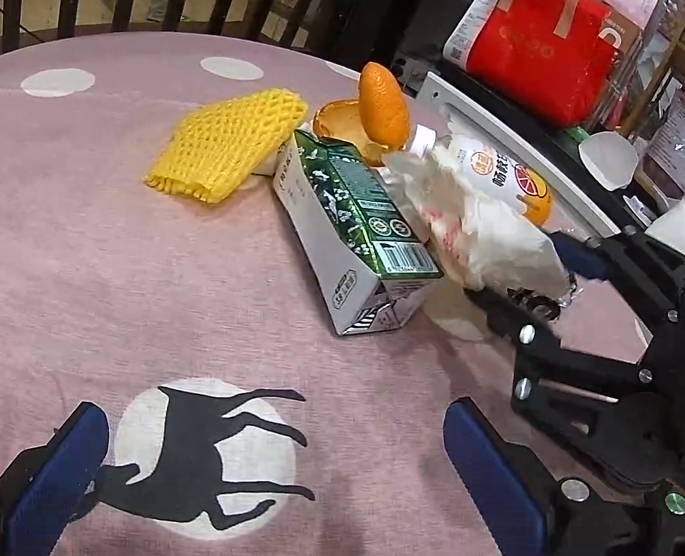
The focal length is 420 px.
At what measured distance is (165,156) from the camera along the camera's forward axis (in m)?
0.236

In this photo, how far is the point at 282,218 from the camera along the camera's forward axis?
26.0 cm

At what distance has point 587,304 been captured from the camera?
1.190 ft

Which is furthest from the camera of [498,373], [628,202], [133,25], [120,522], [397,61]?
[397,61]

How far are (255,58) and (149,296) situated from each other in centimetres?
39.0

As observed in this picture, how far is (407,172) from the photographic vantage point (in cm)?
20.0

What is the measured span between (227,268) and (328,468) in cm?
11.4

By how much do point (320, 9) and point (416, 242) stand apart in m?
1.282

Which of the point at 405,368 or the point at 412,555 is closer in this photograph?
the point at 412,555

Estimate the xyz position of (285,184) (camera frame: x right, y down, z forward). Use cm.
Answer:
(-3.4, -5.7, 25.1)

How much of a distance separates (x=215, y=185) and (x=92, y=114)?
15.0cm

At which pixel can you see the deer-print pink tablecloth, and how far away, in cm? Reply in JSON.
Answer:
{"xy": [4, 306], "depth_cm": 14.4}

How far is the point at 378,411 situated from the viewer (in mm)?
193

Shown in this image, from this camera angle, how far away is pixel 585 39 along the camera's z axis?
545mm

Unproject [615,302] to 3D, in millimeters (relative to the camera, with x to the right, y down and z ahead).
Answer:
(314, 25, 403)

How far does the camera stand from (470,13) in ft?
2.151

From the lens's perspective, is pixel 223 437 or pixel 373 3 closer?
pixel 223 437

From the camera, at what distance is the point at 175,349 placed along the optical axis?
0.172 meters
